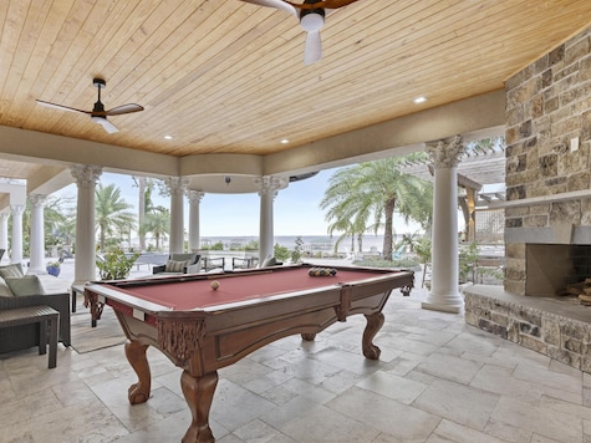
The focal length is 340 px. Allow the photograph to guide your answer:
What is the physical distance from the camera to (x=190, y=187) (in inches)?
449

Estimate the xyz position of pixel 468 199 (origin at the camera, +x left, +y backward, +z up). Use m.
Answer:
(-4.63, -9.71, 0.56)

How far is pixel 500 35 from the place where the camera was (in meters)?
3.78

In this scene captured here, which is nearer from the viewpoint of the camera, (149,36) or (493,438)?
(493,438)

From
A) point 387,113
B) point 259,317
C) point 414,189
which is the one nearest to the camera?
point 259,317

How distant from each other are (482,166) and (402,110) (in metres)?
3.77

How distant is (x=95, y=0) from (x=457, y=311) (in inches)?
246

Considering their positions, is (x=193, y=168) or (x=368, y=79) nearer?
(x=368, y=79)

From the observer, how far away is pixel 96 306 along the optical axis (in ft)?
8.34

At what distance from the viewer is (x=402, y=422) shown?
93.8 inches

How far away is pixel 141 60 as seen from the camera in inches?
150

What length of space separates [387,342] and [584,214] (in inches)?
99.6

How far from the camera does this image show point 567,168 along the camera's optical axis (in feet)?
13.6

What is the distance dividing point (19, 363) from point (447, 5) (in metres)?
5.30

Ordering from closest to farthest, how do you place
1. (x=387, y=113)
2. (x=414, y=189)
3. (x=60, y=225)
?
(x=387, y=113)
(x=414, y=189)
(x=60, y=225)

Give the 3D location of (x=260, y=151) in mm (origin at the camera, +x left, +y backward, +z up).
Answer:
(916, -8411, 1729)

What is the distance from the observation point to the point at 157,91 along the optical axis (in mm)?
4659

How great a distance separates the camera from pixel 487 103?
210 inches

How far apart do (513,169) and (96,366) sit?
5626 millimetres

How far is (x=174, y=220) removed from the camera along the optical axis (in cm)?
884

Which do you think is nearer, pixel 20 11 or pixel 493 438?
pixel 493 438

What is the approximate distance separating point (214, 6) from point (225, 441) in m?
3.44

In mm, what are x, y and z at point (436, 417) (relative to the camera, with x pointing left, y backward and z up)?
(-999, -2467, -1420)
